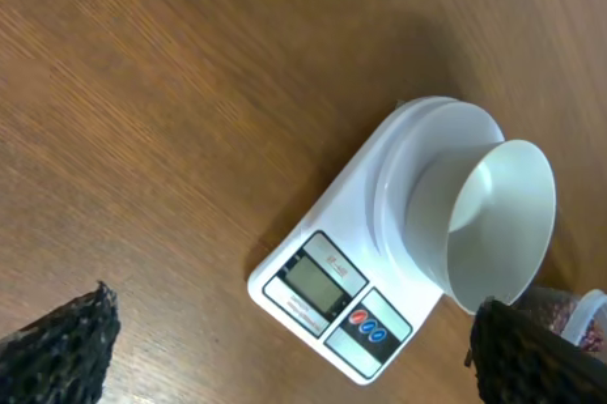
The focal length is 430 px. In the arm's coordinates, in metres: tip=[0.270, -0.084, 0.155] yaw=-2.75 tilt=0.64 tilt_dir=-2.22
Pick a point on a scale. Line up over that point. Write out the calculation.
Scale: at (340, 284)
Going straight down, the gripper lands at: (136, 191)
Error right in the picture ≈ 0.129 m
Error up in the picture ≈ -0.077 m
Picture right, in the arm's axes = (cos(yaw), sin(yaw)) = (cos(-2.75), sin(-2.75)) = (-0.924, -0.382)
Picture up, in the arm's axes = (-sin(yaw), cos(yaw)) = (0.382, -0.924)
Move = error right × picture right + error up × picture up = 0.129 × (-0.924, -0.382) + (-0.077) × (0.382, -0.924) = (-0.149, 0.022) m
Target = tip + move = (0.270, -0.084) + (-0.149, 0.022) = (0.121, -0.062) m
Distance to move = √((-0.149)² + 0.022²) = 0.151 m
Lined up before moving (within 0.02 m)? 0.151 ≥ 0.02, so no
